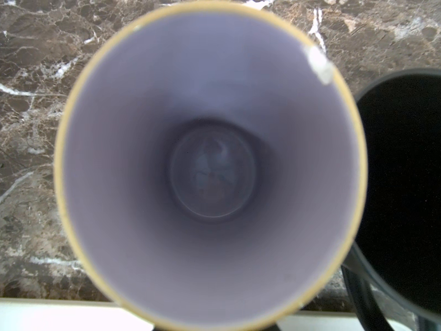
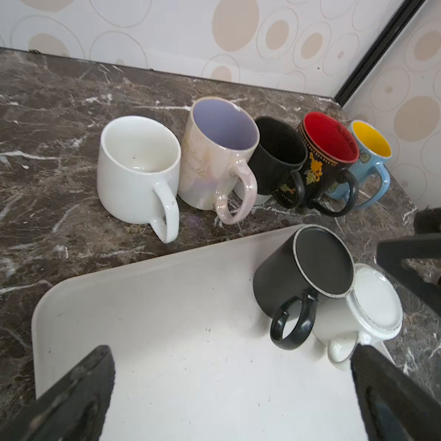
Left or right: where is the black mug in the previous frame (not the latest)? right
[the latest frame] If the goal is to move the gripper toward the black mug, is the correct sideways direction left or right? right
